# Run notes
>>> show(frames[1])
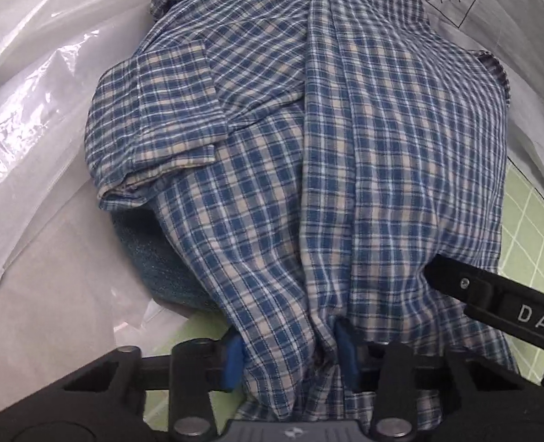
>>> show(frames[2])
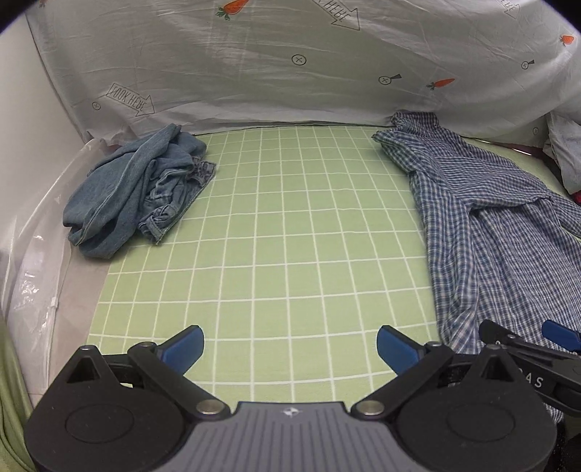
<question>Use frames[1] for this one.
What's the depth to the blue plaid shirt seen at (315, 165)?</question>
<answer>5.9 inches</answer>
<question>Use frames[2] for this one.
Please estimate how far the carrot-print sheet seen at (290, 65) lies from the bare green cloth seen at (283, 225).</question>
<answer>14.9 inches</answer>
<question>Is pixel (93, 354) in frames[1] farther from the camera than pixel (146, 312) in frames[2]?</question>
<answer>Nope</answer>
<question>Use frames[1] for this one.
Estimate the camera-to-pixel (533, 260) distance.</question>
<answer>10.0 inches</answer>
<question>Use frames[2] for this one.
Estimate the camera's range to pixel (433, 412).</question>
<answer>2.1 inches</answer>
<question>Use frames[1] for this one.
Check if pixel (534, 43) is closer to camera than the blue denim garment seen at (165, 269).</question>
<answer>Nope</answer>
